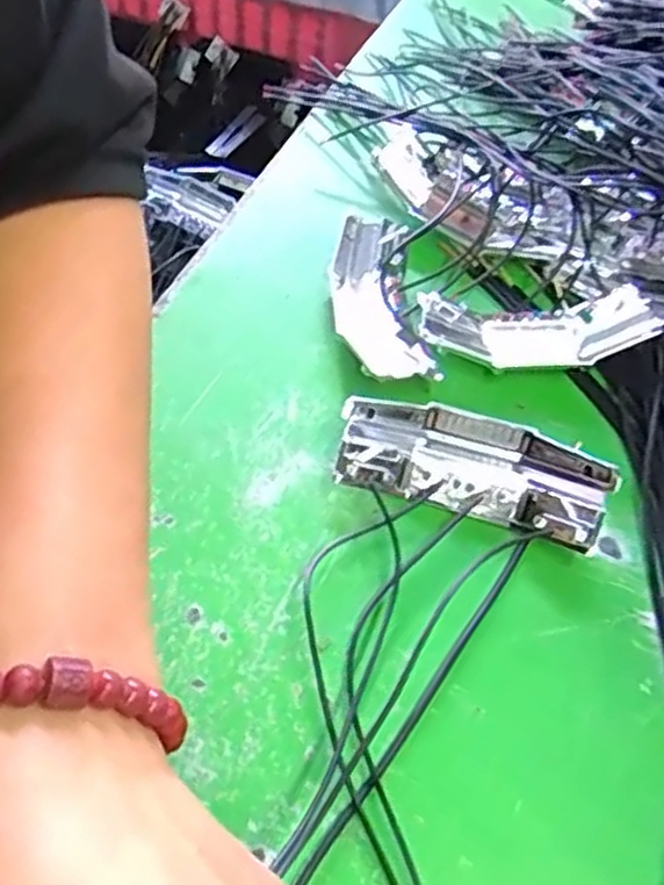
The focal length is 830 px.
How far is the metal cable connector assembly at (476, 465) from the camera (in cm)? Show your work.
Endpoints: (342, 408), (618, 487)
Real size ≈ 10.9 cm
Apparent size = √((618 − 342)² + (487 − 408)²) = 287 px
Distance = focal length × real size / apparent size = 830 × 10.9 / 287 = 31.5 cm
